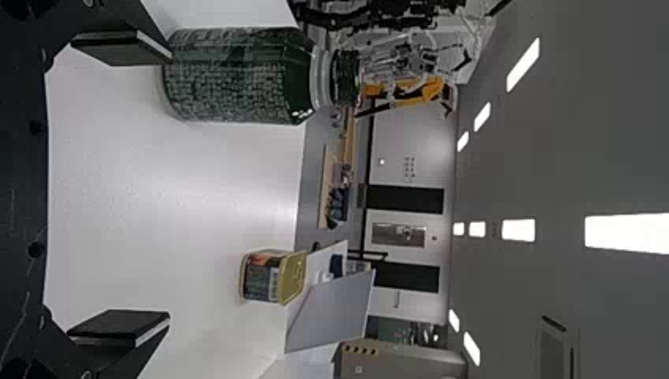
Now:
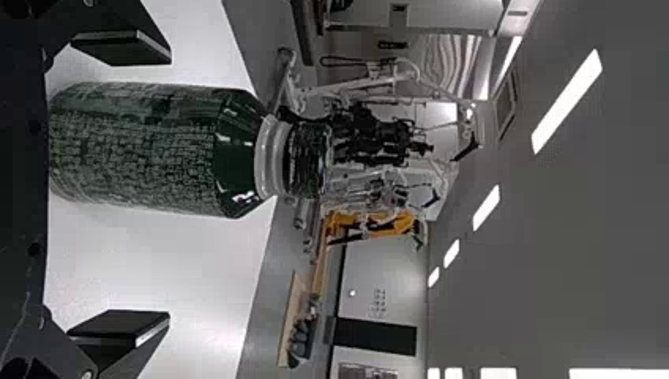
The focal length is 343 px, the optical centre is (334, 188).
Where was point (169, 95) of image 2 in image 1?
[242, 42]
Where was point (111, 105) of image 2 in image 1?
[203, 54]
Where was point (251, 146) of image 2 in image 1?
[306, 75]
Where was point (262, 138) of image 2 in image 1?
[313, 68]
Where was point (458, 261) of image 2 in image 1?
[489, 123]
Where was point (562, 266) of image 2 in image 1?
[596, 123]
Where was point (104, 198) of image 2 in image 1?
[210, 119]
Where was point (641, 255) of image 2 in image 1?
out of view
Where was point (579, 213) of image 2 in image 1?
[627, 65]
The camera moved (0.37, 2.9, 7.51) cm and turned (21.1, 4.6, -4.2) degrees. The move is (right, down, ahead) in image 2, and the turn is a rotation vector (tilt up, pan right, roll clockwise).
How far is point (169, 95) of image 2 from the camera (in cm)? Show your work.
In image 1: (242, 42)
Lens distortion: small
With the camera's turn undone = (242, 42) rotated by (-21.1, -4.6, 4.2) degrees = (227, 168)
Shift in y = 168 - 95 = 73 px
Pixels from centre = 168 - 188 = -20 px
Depth = (focal length * move down - pixels from centre * move ahead) / shift = (343 * 2.9 - (-20) * 7.51) / 73 = (994.7 - (-150.2)) / 73 = 1144.9 / 73 = 15.7 cm
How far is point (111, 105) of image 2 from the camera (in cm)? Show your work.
In image 1: (203, 54)
Lens distortion: small
With the camera's turn undone = (203, 54) rotated by (-21.1, -4.6, 4.2) degrees = (187, 175)
Shift in x = 187 - 111 = 76 px
Pixels from centre = 187 - 334 = -147 px
Depth = (focal length * move right - pixels from centre * move ahead) / shift = (343 * 0.37 - (-147) * 7.51) / 76 = (126.91 - (-1103.97)) / 76 = 1230.88 / 76 = 16.2 cm
